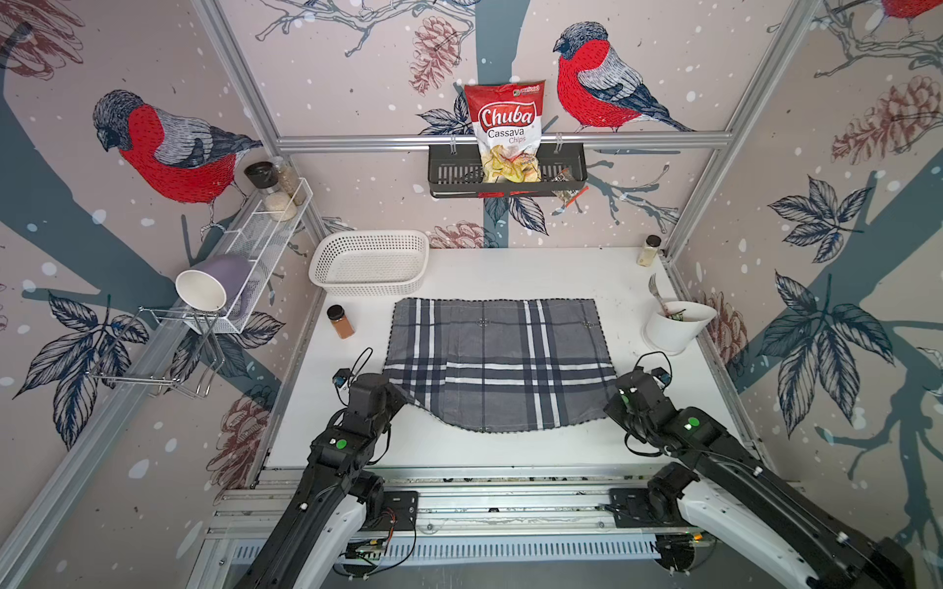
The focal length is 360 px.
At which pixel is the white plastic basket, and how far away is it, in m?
(346, 262), 1.221 m
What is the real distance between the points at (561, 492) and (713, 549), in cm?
29.4
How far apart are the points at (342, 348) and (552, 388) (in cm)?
59.2
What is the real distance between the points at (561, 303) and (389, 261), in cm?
58.6
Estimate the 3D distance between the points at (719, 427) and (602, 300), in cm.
58.2
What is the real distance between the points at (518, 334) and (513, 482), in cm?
37.9
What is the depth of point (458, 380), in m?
0.939
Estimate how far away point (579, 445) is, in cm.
84.2
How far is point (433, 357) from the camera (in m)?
0.988
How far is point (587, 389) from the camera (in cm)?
92.6
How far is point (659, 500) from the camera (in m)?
0.651
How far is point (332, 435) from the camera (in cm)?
57.5
